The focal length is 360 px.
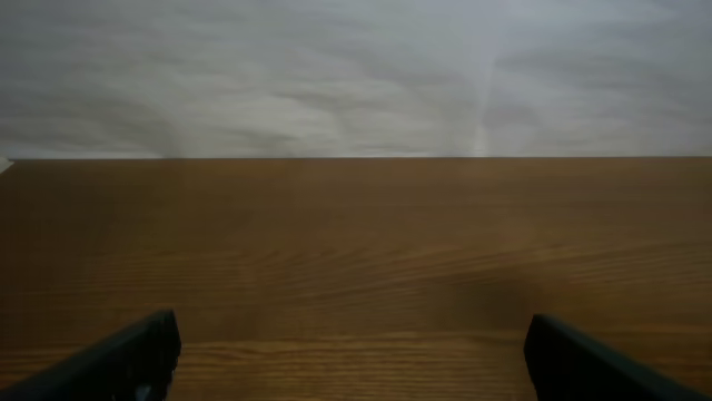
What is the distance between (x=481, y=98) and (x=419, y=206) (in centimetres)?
24.4

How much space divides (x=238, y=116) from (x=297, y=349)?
431mm

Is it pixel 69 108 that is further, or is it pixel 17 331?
pixel 69 108

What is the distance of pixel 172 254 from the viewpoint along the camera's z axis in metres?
0.40

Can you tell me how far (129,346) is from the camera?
3.12 inches

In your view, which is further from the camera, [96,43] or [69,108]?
[69,108]

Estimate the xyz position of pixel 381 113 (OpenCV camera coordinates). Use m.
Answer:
(0.056, -0.150, 0.612)

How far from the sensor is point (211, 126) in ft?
2.01

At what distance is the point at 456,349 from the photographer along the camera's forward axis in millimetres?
297

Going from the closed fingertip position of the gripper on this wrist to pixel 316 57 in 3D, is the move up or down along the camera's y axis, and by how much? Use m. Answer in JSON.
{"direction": "up", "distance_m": 0.261}

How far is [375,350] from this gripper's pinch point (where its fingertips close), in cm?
22.0

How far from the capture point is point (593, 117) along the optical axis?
2.064ft

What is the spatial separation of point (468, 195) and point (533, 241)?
0.12 m

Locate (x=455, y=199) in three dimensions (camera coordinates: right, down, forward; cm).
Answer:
(15.4, -0.2, 51.5)

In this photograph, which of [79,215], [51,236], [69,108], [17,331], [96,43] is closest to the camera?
[17,331]

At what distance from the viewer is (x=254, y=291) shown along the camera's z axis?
35.5 cm

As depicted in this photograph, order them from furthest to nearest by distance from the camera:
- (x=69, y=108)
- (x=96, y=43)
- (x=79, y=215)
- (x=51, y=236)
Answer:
1. (x=69, y=108)
2. (x=96, y=43)
3. (x=79, y=215)
4. (x=51, y=236)

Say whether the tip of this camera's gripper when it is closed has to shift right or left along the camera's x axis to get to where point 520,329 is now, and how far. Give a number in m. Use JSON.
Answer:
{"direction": "right", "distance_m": 0.151}

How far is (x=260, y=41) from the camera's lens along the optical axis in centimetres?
55.0

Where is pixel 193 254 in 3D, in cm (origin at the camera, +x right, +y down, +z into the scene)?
(-17.4, 6.0, 40.4)

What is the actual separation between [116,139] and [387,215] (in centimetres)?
49.1

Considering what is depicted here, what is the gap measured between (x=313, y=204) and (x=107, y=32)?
40.7 centimetres

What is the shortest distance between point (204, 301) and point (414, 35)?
1.552ft

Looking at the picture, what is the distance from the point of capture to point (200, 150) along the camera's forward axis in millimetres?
635

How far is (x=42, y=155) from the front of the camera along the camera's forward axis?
62.8 cm

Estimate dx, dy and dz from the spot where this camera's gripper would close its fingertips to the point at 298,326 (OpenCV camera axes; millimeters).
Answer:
(-44, 75, 221)
